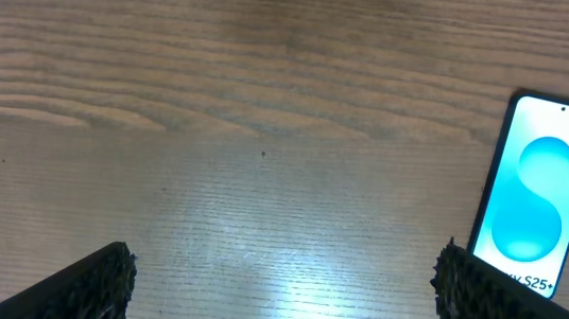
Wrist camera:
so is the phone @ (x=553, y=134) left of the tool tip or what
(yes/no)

No.

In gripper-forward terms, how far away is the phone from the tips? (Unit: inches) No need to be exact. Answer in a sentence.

I'd say 7 inches.

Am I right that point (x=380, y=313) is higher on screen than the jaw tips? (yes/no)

No.

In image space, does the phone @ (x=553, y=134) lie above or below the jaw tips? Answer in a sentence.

The phone @ (x=553, y=134) appears above the jaw tips in the shot.

